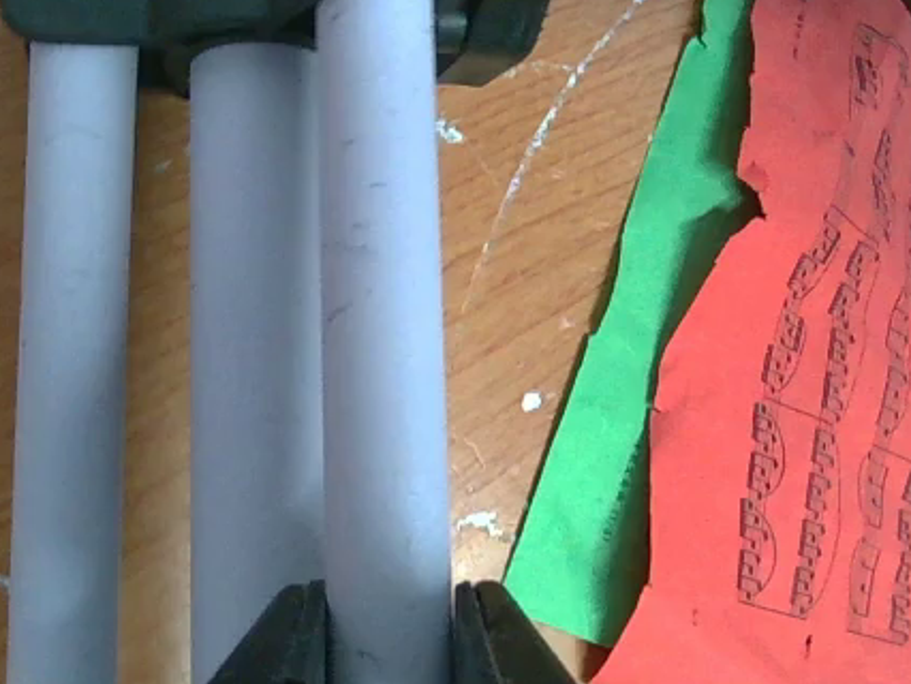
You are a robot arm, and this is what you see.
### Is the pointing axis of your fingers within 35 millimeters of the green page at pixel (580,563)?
no

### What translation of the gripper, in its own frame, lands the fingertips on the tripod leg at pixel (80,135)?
38 millimeters to the left / 50 millimeters up / 30 millimeters forward

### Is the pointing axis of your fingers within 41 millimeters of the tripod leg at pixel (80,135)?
no

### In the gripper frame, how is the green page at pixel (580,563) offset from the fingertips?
39 millimeters to the right / 45 millimeters down / 65 millimeters forward

